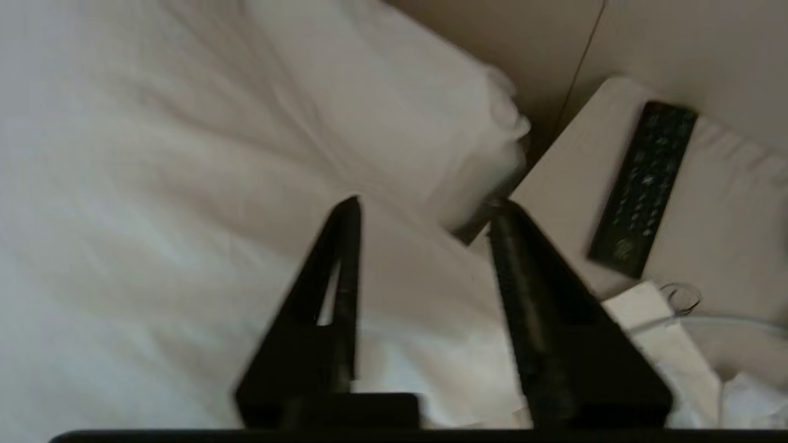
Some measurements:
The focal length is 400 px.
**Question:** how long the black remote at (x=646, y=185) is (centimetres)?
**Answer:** Maybe 18.4 cm.

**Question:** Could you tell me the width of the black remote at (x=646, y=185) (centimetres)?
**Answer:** Just about 5.3 cm.

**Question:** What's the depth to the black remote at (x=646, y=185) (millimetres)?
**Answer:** I'd say 397 mm.

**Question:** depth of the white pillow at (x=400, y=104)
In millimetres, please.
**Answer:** 381 mm from the camera.

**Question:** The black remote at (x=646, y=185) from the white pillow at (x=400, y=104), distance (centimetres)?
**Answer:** I get 26.0 cm.

